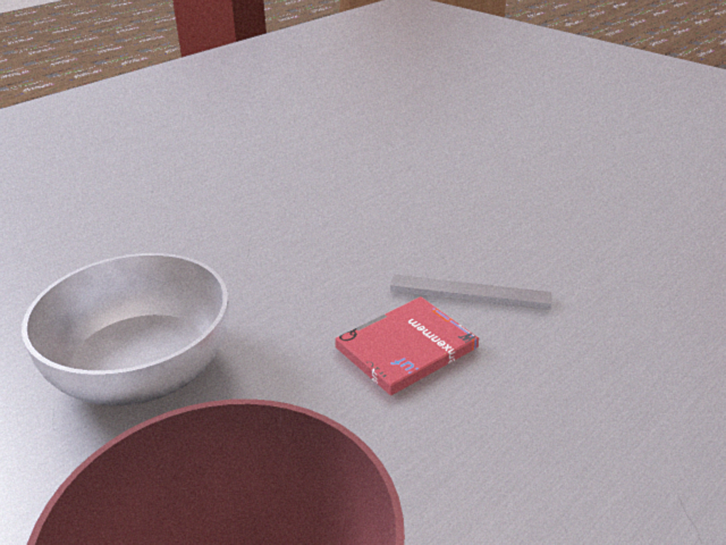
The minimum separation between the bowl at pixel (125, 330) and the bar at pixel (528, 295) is 4 inches.
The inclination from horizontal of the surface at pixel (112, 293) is 66 deg.
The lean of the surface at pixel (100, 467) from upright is 7 deg.
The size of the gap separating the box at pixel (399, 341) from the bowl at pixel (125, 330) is 2 inches.
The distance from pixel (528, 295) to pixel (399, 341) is 4 inches.
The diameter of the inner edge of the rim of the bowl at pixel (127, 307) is 4 inches.
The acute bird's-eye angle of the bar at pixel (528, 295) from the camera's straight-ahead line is 77 deg.
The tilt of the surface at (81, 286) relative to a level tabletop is 84 deg.
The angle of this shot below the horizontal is 34 deg.
